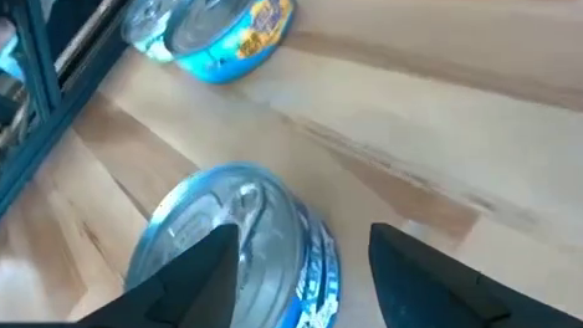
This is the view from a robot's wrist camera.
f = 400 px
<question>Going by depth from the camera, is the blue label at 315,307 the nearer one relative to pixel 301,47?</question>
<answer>yes</answer>
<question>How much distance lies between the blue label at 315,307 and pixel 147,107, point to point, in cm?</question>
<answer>Estimated: 23.2cm.</answer>
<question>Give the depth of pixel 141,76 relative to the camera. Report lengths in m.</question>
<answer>It's 0.342m away.</answer>
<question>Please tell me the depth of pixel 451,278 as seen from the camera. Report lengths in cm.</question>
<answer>Somewhere near 7.4cm.</answer>
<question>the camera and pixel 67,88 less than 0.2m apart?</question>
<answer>no</answer>
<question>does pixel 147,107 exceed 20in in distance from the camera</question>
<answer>no</answer>
